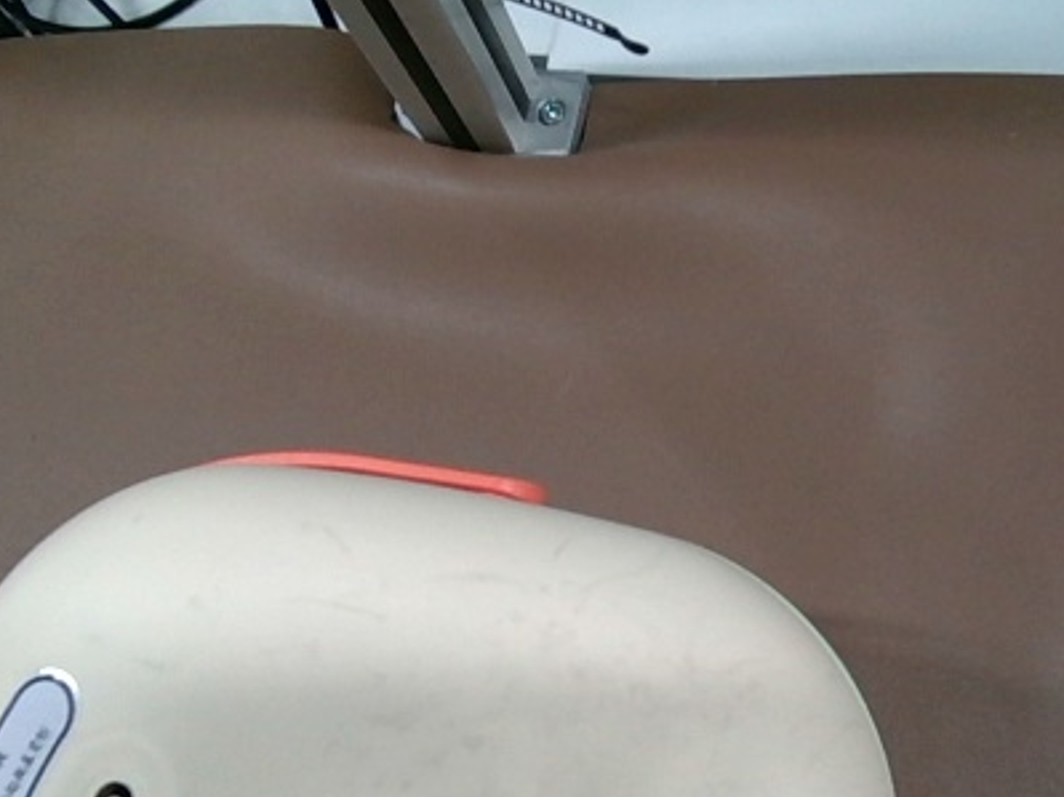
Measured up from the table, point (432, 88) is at 4.4 cm.
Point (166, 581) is 18.7 cm above the table.
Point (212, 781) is 18.5 cm above the table.
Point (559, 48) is 0.0 cm above the table.
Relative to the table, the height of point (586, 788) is 18.4 cm.
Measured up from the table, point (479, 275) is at 0.0 cm.
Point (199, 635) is 18.7 cm above the table.
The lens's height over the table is 35.1 cm.
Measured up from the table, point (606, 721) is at 18.4 cm.
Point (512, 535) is 18.0 cm above the table.
